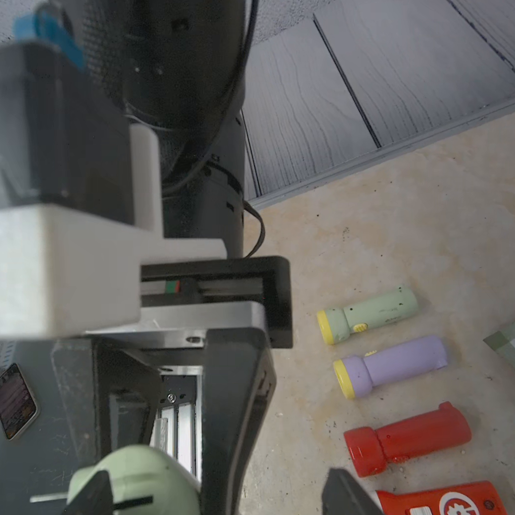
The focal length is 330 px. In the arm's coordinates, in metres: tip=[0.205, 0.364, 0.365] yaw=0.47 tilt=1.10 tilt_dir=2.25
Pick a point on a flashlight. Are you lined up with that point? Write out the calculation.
Flashlight: pixel (143, 491)
Where the gripper would land if it went straight down: (240, 482)
Error right in the picture ≈ -0.023 m
Error up in the picture ≈ -0.003 m
Picture right, in the arm's axes = (cos(yaw), sin(yaw)) = (cos(0.47), sin(0.47)) = (0.892, 0.453)
Picture up, in the arm's axes = (-sin(yaw), cos(yaw)) = (-0.453, 0.892)
Move = error right * picture right + error up * picture up = -0.023 * (0.892, 0.453) + (-0.003) * (-0.453, 0.892) = (-0.019, -0.013) m
Goal = tip + move = (0.205, 0.364) + (-0.019, -0.013) = (0.186, 0.351) m
Length of the move = sqrt((-0.019)^2 + (-0.013)^2) = 0.023 m
Lined up (within 0.02 m)? 0.023 >= 0.02, so no
